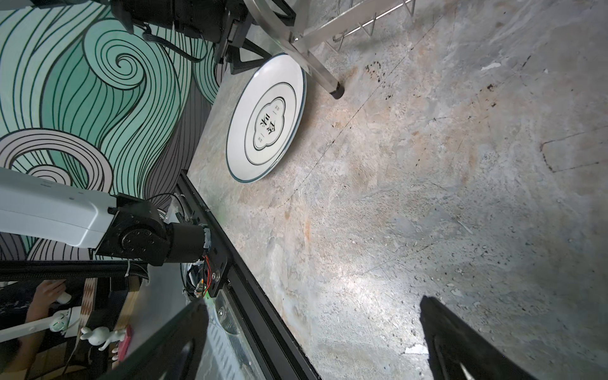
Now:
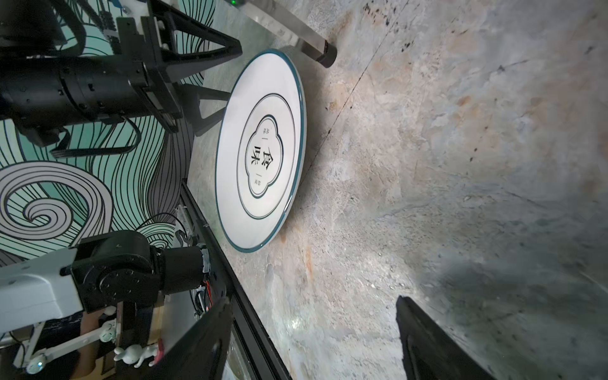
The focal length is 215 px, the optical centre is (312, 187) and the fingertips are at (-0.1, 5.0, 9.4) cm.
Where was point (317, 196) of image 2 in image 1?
[319, 185]
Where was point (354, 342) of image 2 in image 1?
[336, 281]
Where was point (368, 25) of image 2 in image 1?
[367, 78]
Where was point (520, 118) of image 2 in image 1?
[440, 145]
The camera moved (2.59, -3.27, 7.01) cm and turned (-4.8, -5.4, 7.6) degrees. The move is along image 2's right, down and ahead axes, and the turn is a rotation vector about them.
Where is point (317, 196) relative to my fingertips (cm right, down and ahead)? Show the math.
Same point in image 1: (319, 185)
Lens distortion: small
Without the rotation = (319, 185) rotated by (4.8, 5.4, -7.6) degrees = (338, 165)
Shift in y = 165 - 196 = -31 px
Pixels from centre = 165 - 187 = -22 px
Depth = (focal length * move down - pixels from centre * move ahead) / shift = (215 * (-3.27) - (-22) * 7.01) / (-31) = (-703.05 - (-154.22)) / (-31) = -548.83 / (-31) = 17.7 cm
Right of the camera = (x - centre x) * depth / focal length = (317 - 312) * 17.7 / 215 = 0.4 cm
Down from the camera = (y - centre y) * depth / focal length = (196 - 187) * 17.7 / 215 = 0.7 cm
Offset = (right, down, depth) - fingertips = (0.4, 0.7, 17.7) - (-0.1, 5.0, 9.4) = (0.5, -4.3, 8.3) cm
Between the fingers? no
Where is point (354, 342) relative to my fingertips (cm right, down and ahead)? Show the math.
Same point in image 1: (336, 281)
Lens distortion: small
Without the rotation = (336, 281) rotated by (4.8, 5.4, -7.6) degrees = (367, 257)
Shift in y = 257 - 342 = -85 px
Pixels from centre = 257 - 187 = 70 px
Depth = (focal length * move down - pixels from centre * move ahead) / shift = (215 * (-3.27) - 70 * 7.01) / (-85) = (-703.05 - 490.7) / (-85) = -1193.75 / (-85) = 14.0 cm
Right of the camera: about 2.7 cm
Down from the camera: about 9.5 cm
Offset = (right, down, depth) - fingertips = (2.7, 9.5, 14.0) - (-0.1, 5.0, 9.4) = (2.8, 4.5, 4.6) cm
Between the fingers? no
